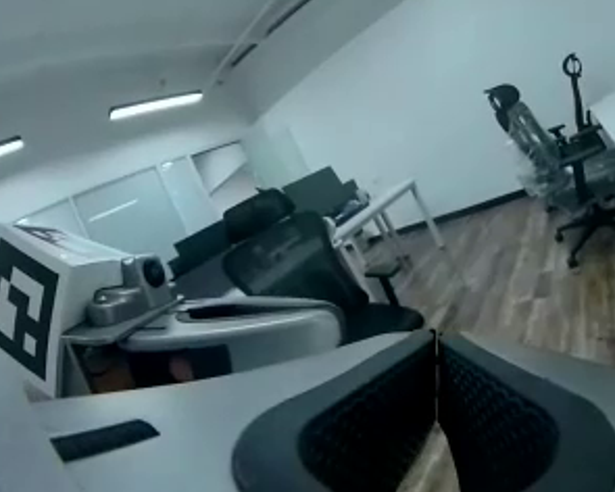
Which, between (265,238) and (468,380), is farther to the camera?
(265,238)

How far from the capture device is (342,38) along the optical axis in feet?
10.67

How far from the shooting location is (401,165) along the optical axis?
3.45m

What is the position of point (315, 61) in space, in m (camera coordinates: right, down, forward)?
(-0.028, -2.286, 3.665)

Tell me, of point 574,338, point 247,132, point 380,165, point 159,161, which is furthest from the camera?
point 247,132

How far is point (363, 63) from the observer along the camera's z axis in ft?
10.48

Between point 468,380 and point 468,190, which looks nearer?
point 468,380

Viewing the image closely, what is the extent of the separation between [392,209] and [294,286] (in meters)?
2.68

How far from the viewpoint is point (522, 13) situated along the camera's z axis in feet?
5.95

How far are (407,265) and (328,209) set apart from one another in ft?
3.31

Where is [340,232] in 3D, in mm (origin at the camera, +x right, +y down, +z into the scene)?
(218, -88, 2163)

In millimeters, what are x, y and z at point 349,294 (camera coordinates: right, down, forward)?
(196, 243, 1590)

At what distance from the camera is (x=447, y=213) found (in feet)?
10.89

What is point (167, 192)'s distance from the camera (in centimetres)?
435.5

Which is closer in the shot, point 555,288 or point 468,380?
point 468,380

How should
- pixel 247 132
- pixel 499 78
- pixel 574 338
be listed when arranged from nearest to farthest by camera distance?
pixel 574 338
pixel 499 78
pixel 247 132

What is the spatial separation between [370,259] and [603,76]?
3.21 meters

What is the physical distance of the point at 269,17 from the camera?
150.28 inches

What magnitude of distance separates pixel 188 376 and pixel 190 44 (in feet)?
14.95

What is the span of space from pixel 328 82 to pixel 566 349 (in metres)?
3.72

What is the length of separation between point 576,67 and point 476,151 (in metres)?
1.36

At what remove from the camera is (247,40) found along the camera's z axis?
4122 mm

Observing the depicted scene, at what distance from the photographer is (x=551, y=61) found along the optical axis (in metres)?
1.83
